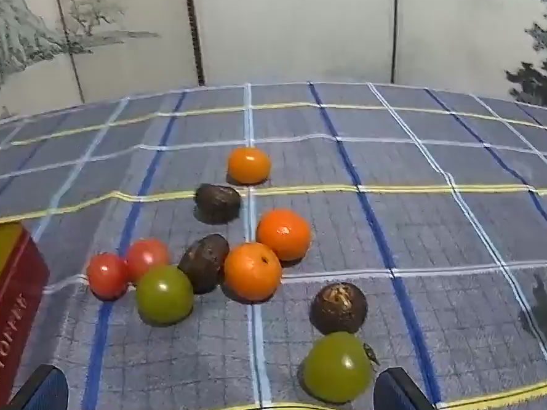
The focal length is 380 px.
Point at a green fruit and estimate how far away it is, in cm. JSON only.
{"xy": [164, 294], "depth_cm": 22.9}
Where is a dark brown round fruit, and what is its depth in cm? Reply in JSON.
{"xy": [339, 308], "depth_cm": 20.8}
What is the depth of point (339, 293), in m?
0.212
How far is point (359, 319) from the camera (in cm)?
20.7
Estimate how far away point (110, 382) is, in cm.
21.7
